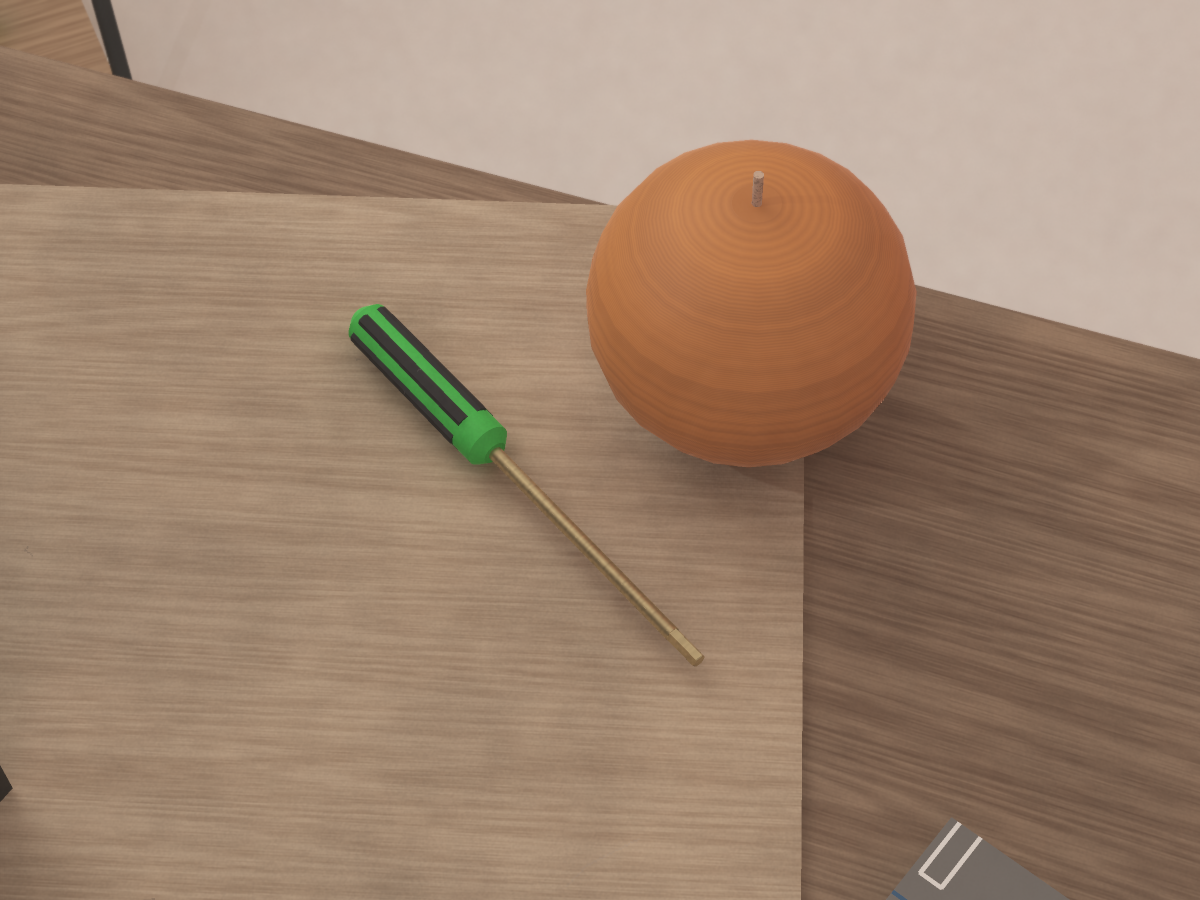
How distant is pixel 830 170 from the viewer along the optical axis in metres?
0.529

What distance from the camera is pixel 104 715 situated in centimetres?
52.6

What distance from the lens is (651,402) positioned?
20.72 inches

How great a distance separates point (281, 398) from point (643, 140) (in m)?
1.205

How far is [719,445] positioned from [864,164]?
1.244 metres

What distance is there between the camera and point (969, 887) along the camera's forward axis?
487 mm

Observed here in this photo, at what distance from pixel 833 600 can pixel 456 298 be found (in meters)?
0.140

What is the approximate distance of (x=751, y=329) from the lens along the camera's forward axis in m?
0.506

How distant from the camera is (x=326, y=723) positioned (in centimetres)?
52.3

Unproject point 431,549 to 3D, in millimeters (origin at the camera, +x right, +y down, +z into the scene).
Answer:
(-44, 26, 551)

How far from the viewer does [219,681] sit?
53.0cm

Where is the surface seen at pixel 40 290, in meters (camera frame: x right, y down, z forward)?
(-0.158, -0.045, 0.603)

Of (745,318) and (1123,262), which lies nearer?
(745,318)

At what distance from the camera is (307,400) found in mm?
579

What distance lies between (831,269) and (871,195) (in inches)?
1.31

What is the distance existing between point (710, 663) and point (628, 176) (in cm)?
123.2

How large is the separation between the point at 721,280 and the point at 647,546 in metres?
0.080

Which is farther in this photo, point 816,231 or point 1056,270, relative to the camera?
point 1056,270

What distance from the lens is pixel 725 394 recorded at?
51.3 centimetres

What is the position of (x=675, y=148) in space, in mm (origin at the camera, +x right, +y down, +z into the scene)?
(62, -247, 1749)
